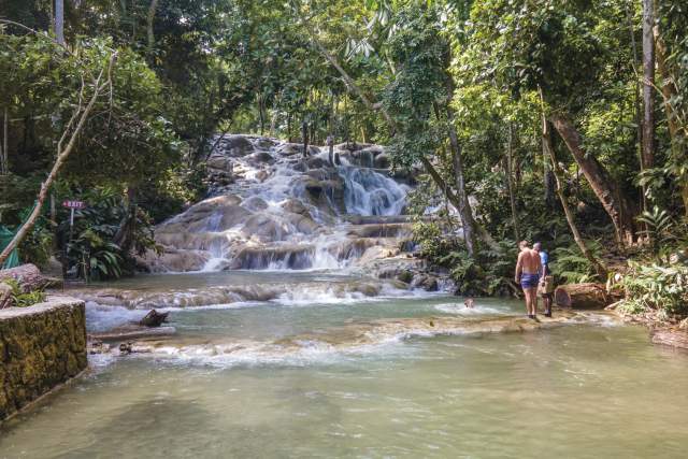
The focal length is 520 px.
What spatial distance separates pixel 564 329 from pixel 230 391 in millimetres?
6385

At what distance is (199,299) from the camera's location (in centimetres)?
1266

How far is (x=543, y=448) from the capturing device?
156 inches

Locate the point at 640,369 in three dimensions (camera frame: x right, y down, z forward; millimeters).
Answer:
(3665, 1730, 6402)

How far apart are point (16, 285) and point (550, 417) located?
5927 millimetres

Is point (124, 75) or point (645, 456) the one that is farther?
point (124, 75)

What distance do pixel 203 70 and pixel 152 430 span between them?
28143 millimetres

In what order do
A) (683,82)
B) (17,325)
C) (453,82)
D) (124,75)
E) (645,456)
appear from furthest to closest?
(453,82) > (124,75) > (683,82) > (17,325) > (645,456)

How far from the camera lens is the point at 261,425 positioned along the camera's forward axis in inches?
179

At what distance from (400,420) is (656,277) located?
287 inches

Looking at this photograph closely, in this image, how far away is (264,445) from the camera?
161 inches

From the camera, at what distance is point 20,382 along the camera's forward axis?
482 centimetres

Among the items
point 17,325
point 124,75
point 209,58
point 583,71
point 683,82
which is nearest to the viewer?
point 17,325

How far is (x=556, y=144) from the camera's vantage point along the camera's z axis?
655 inches

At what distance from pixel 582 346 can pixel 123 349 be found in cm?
673

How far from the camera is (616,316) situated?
34.9ft

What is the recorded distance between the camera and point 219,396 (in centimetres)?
538

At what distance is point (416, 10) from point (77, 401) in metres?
13.0

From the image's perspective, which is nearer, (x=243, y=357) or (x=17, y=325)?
(x=17, y=325)

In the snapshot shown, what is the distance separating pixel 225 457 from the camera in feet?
12.7

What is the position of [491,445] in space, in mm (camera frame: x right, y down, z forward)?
(1164, 1702, 4074)

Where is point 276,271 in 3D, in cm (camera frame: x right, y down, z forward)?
(-253, 158, 1948)
